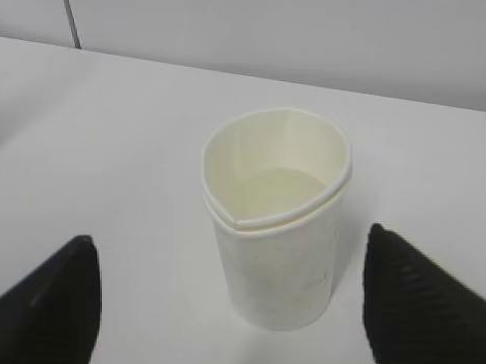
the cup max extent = 10.9 centimeters
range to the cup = 26.4 centimeters
